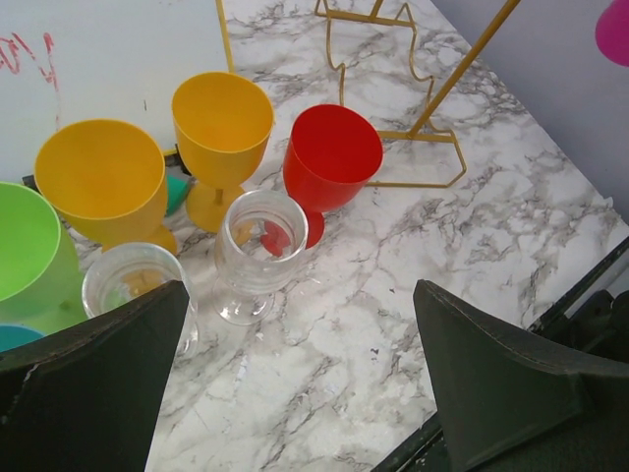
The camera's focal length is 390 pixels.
Prompt: Which of the green cup at column 40, row 274 or the red goblet at column 332, row 157 would a right-to-left scan of the image pass over second?
Response: the green cup

Prompt: Spin the picture a full turn in its own plane. Which side of the red goblet at column 332, row 157 is the green cup at column 40, row 274 on then, left or right?
Response: left

